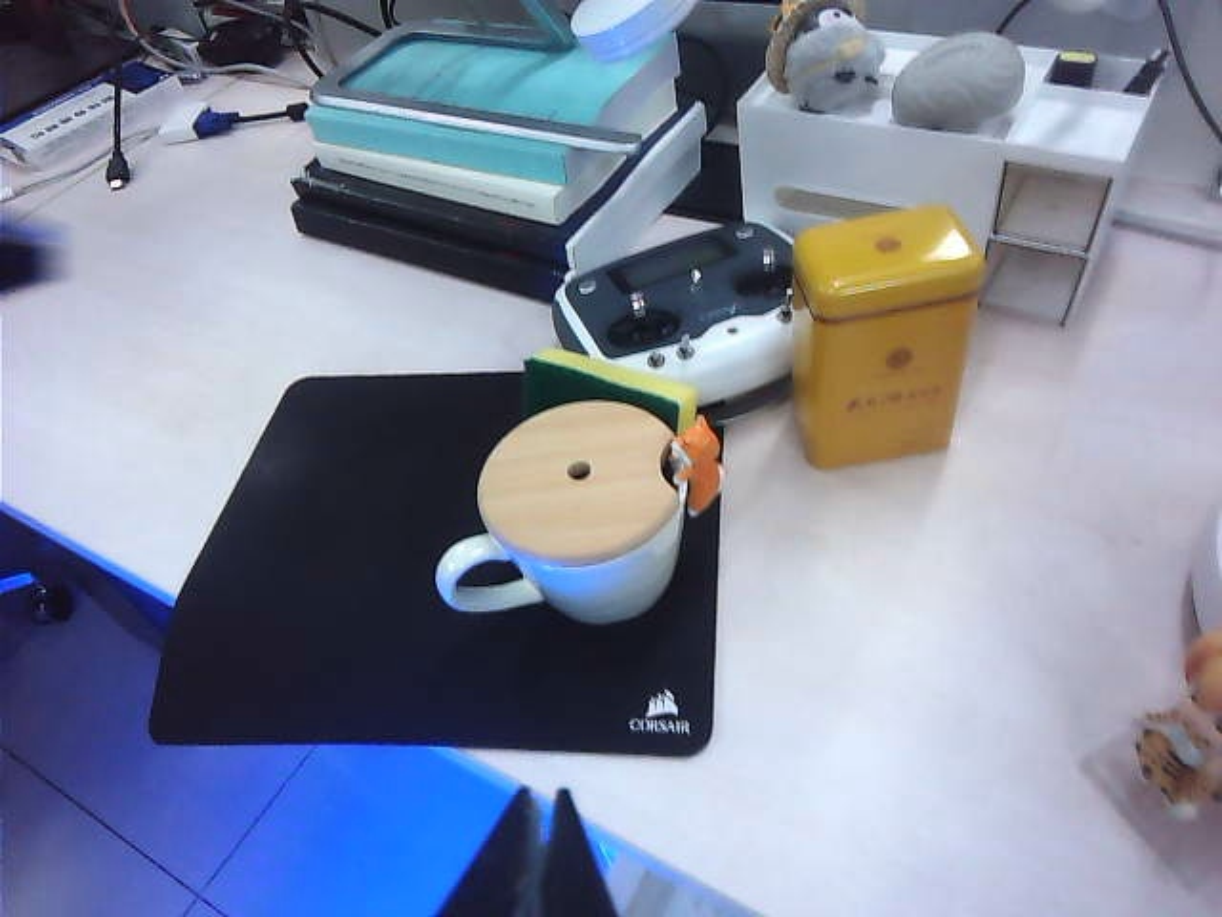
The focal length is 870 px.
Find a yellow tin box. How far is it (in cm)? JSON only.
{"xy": [883, 335], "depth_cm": 44.2}
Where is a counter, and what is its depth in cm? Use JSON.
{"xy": [917, 575], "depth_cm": 46.2}
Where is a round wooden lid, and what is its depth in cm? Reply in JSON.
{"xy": [577, 480], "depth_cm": 42.7}
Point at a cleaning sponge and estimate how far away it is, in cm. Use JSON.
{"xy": [611, 392], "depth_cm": 48.4}
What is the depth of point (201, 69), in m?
1.039
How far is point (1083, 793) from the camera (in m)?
0.379
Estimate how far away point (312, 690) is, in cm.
46.6
